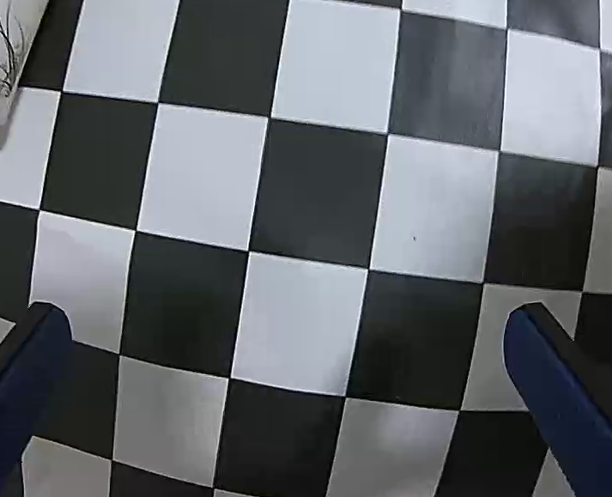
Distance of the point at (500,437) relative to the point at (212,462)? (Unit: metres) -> 0.100
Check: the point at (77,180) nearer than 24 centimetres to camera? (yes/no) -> Yes
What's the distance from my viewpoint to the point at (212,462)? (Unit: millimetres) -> 173
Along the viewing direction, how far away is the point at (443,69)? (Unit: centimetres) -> 16.4
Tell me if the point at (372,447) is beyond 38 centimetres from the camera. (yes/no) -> No
